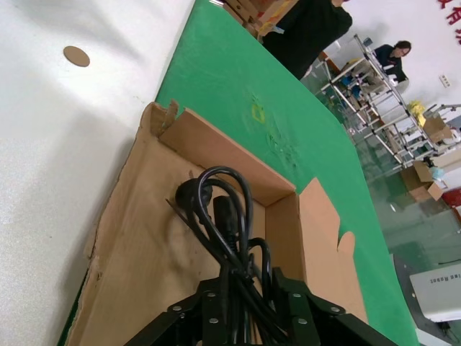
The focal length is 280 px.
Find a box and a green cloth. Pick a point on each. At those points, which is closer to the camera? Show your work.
Box: at (416, 176), depth ≈ 466.5 cm
Green cloth: at (223, 76), depth ≈ 48.5 cm
Depths: 48.5 < 466.5
Answer: green cloth
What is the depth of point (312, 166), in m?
0.56
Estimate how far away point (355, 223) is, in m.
0.57
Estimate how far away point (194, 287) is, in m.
0.25
